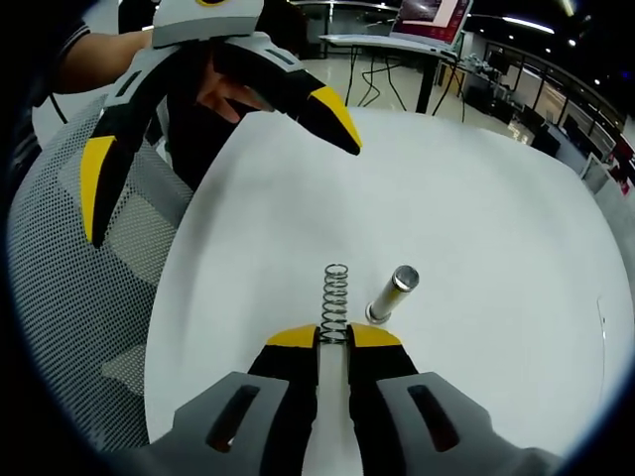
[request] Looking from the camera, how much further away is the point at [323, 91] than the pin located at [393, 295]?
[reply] ~0.023 m
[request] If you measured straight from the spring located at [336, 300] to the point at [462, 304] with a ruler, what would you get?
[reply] ~0.095 m
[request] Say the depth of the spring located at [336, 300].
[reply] ~0.128 m
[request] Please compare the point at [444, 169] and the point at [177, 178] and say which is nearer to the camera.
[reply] The point at [177, 178]
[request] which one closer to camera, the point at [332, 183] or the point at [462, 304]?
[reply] The point at [462, 304]
